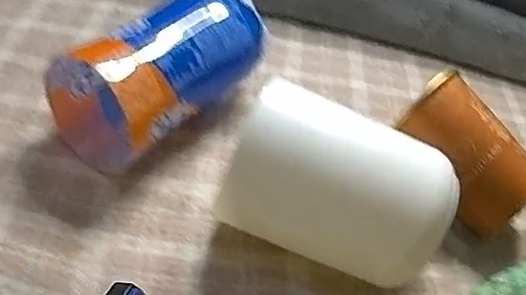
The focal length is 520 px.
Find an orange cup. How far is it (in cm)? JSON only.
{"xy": [496, 173], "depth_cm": 26.9}
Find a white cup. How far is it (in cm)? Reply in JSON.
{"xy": [322, 180], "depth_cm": 20.8}
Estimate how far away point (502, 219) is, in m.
0.272
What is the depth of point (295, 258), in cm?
24.7
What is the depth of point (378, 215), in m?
0.209
